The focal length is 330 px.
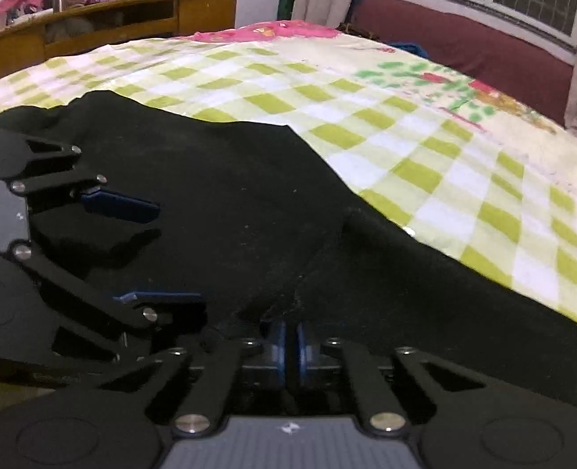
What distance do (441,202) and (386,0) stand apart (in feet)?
7.024

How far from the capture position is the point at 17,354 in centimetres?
7.2

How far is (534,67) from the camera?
1320 mm

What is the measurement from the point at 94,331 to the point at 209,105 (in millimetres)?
345

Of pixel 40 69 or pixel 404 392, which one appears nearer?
pixel 404 392

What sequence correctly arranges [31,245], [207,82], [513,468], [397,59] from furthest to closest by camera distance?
[397,59] → [207,82] → [31,245] → [513,468]

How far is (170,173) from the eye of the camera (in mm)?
262

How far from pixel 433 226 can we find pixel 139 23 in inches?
56.17

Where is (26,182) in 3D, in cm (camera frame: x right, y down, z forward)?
(-12.1, -2.5, 11.6)

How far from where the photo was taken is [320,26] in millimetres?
1222

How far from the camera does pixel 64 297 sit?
0.103m

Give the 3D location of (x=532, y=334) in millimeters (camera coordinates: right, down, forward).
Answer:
(126, 50, 131)

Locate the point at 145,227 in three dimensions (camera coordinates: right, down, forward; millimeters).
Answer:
(-100, -6, 217)

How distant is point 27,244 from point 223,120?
0.295m

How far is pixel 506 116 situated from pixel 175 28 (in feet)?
4.431

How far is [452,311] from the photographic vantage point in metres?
0.145

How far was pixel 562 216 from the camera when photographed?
0.357m

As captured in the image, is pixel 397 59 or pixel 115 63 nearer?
pixel 115 63

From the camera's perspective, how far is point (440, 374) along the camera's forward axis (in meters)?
0.073

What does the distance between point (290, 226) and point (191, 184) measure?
0.290 ft

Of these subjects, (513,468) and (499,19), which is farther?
(499,19)

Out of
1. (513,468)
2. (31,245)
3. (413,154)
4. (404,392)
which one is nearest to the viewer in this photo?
(513,468)

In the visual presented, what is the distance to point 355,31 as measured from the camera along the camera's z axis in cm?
178.1
